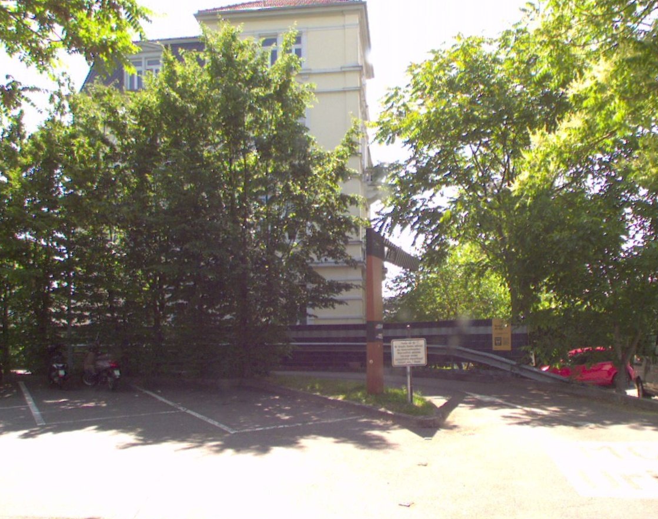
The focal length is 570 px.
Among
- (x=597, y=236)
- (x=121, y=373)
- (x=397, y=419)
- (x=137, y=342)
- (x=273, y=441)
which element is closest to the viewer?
(x=273, y=441)

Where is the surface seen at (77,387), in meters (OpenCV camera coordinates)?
(-6.31, 3.23, 14.26)

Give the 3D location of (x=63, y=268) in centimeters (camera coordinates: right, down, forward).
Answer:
(-676, 27, 1481)

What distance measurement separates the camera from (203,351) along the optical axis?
14870 mm

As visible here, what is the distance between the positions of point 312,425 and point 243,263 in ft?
18.0

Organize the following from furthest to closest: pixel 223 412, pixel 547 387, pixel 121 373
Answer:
pixel 121 373, pixel 547 387, pixel 223 412

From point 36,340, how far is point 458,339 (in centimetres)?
1213

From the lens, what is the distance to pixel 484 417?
9.26 metres

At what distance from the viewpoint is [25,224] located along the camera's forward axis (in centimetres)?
1446

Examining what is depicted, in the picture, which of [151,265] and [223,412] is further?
[151,265]

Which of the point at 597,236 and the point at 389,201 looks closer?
the point at 597,236

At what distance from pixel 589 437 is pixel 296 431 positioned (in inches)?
163

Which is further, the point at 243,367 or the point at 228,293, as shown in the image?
the point at 243,367

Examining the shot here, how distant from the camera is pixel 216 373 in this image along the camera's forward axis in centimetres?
1466

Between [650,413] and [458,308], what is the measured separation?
40.1 ft

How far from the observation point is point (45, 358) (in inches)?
579

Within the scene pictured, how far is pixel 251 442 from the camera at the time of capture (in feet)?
25.1

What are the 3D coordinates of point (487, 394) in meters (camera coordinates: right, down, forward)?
(3.40, 2.87, 11.86)

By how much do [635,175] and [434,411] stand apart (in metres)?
5.55

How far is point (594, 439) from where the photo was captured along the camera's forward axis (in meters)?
7.24

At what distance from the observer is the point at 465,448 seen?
23.1ft

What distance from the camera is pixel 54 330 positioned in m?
16.5

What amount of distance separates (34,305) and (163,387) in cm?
462
